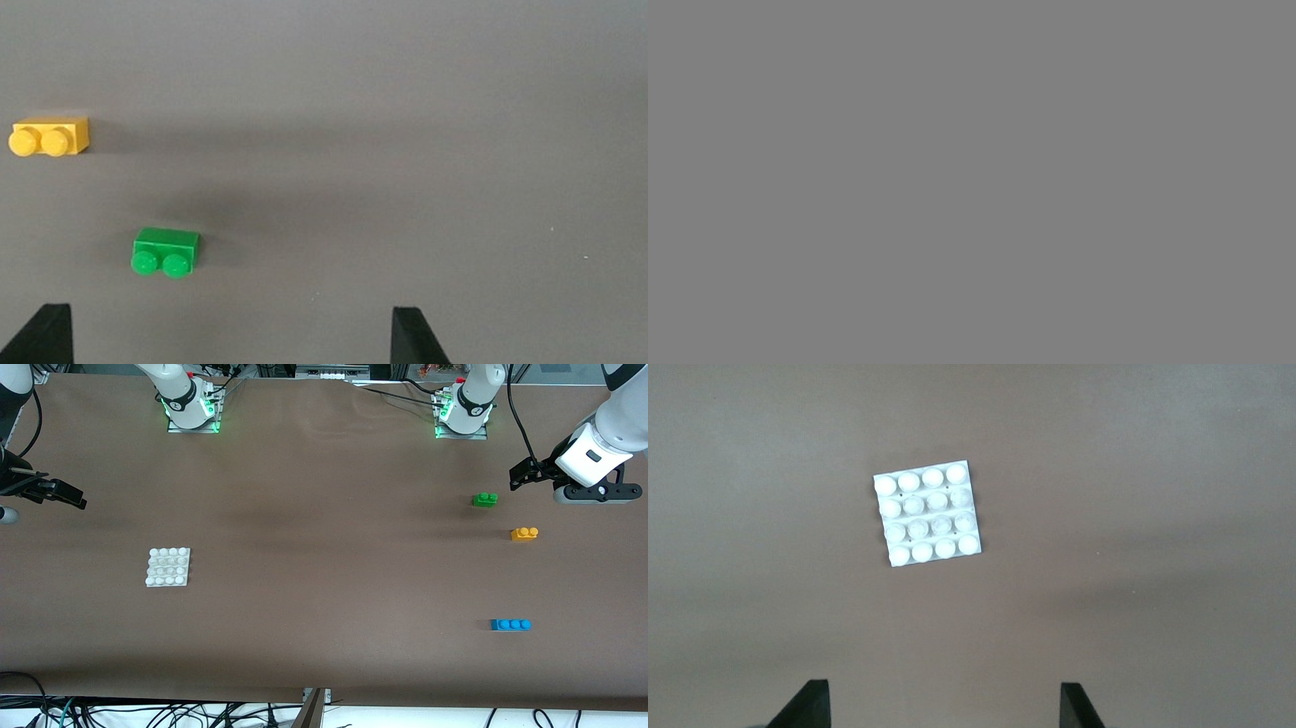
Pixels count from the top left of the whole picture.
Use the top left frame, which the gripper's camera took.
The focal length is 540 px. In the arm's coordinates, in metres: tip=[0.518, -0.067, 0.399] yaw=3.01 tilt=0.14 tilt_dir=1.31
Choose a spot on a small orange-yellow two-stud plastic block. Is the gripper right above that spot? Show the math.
Small orange-yellow two-stud plastic block: at (49, 135)
Spot straight below the gripper: (266, 84)
Gap right in the picture ≈ -0.209 m
Gap up in the picture ≈ -0.039 m
Picture right, in the arm's axes = (cos(yaw), sin(yaw)) = (cos(3.01), sin(3.01)) = (-0.991, 0.131)
Picture up, in the arm's axes = (-sin(yaw), cos(yaw)) = (-0.131, -0.991)
Move = gap right × picture right + gap up × picture up = -0.209 × (-0.991, 0.131) + (-0.039) × (-0.131, -0.991) = (0.212, 0.011) m
Target = tip + move = (0.518, -0.067) + (0.212, 0.011) = (0.730, -0.056) m
Length of the move = √(0.212² + 0.011²) = 0.212 m
Lined up (within 0.02 m)? 0.212 ≥ 0.02, so no
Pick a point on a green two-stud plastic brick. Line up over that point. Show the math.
Green two-stud plastic brick: at (164, 251)
Spot straight below the gripper: (266, 84)
Gap right in the picture ≈ -0.105 m
Gap up in the picture ≈ -0.164 m
Picture right, in the arm's axes = (cos(yaw), sin(yaw)) = (cos(3.01), sin(3.01)) = (-0.991, 0.131)
Picture up, in the arm's axes = (-sin(yaw), cos(yaw)) = (-0.131, -0.991)
Move = gap right × picture right + gap up × picture up = -0.105 × (-0.991, 0.131) + (-0.164) × (-0.131, -0.991) = (0.126, 0.149) m
Target = tip + move = (0.518, -0.067) + (0.126, 0.149) = (0.644, 0.082) m
Length of the move = √(0.126² + 0.149²) = 0.195 m
Lined up already (within 0.02 m)? 0.195 ≥ 0.02, so no
